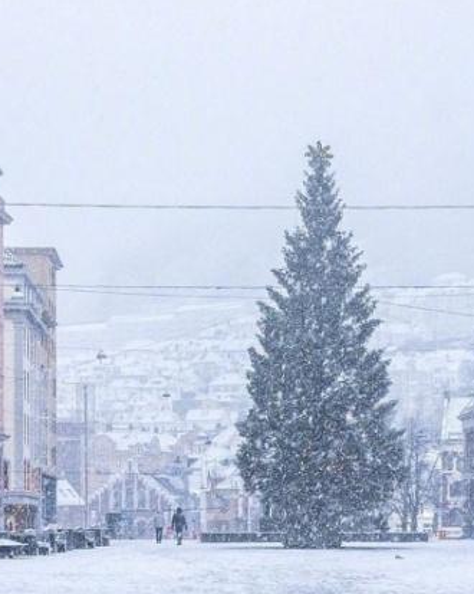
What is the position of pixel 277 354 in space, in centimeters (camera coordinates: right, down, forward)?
(148, 207, 6607)

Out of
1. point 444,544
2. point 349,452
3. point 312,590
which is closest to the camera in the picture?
point 312,590

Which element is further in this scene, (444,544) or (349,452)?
(444,544)

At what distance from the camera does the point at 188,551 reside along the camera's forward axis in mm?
63120

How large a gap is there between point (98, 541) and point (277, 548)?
34.3 ft

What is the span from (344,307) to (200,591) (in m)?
37.0

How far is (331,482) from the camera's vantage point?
210 ft

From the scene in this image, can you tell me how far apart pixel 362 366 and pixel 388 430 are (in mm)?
2499

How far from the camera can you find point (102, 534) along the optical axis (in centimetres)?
7640

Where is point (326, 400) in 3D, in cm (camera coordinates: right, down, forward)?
(320, 368, 6536)

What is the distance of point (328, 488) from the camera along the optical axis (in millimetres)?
63977

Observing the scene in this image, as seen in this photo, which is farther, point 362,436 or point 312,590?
point 362,436

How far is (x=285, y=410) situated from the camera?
65.3 meters

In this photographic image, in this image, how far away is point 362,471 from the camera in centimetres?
6440

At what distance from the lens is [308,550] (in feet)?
207

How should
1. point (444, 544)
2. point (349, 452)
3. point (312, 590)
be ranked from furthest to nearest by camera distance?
point (444, 544) > point (349, 452) > point (312, 590)

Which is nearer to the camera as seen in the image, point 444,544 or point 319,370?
point 319,370

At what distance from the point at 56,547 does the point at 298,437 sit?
9.81m

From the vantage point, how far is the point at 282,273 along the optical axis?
6695cm

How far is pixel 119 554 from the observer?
59.9m

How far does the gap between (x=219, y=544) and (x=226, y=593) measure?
4904 cm

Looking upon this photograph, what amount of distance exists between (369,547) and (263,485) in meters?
6.67

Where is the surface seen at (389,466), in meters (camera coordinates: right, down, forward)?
(5.39, 5.97, 64.60)
